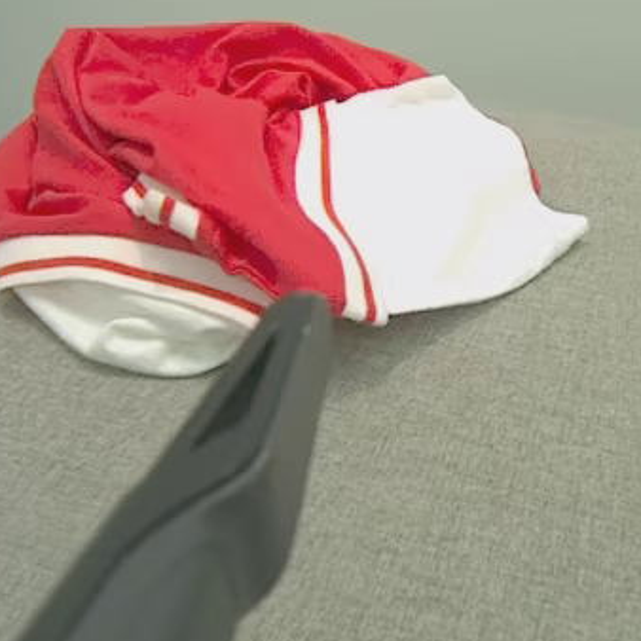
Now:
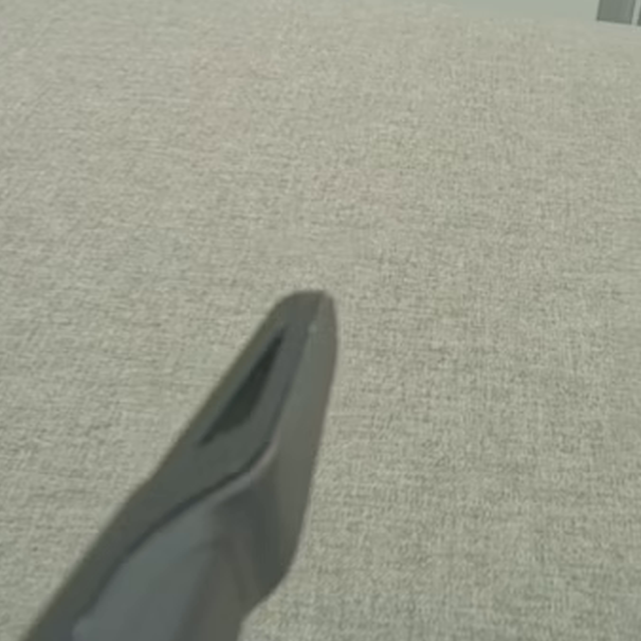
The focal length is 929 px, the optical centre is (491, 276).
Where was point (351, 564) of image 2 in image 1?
out of view
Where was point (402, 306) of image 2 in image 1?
out of view
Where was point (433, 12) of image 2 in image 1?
out of view
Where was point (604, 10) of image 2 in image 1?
out of view
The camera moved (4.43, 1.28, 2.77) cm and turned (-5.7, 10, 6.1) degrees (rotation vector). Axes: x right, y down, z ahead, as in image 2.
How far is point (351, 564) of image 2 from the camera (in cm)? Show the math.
In image 1: out of view, so can't triangulate
Estimated depth ≈ 20.8 cm
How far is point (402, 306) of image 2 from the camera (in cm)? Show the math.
In image 1: out of view, so can't triangulate
Estimated depth ≈ 27.1 cm
